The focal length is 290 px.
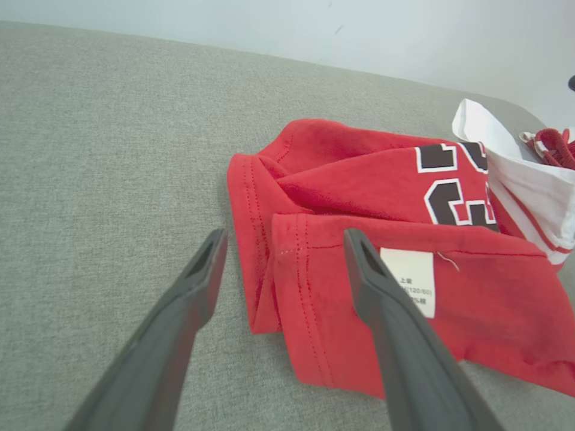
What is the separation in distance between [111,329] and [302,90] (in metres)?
0.280

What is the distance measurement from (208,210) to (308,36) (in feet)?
1.506

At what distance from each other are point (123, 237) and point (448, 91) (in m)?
0.535

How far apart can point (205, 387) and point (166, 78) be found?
25.0cm

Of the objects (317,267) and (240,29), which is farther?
(240,29)

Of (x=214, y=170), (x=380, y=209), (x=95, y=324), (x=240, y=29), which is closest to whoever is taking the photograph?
(x=95, y=324)

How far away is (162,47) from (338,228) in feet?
0.951

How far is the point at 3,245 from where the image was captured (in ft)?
0.473

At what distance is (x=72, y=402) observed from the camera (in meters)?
0.124

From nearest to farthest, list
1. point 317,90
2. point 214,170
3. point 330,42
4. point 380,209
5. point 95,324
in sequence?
point 95,324 < point 380,209 < point 214,170 < point 317,90 < point 330,42

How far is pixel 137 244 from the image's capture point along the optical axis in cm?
16.5

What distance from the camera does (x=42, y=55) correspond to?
239mm

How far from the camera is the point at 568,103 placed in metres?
0.851

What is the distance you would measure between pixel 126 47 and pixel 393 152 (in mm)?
282

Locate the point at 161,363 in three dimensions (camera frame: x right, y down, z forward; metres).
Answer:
(-0.027, 0.031, 0.061)

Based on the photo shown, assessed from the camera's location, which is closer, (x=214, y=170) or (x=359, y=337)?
(x=359, y=337)

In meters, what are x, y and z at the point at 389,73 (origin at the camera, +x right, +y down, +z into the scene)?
(0.217, -0.303, 0.617)

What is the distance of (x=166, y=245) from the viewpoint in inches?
6.67

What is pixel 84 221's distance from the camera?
0.162m

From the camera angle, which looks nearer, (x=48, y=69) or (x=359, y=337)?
(x=359, y=337)

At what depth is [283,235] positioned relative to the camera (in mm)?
153

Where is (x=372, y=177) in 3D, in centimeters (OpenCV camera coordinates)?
(5.0, -2.3, 17.4)

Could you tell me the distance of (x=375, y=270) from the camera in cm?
8.4
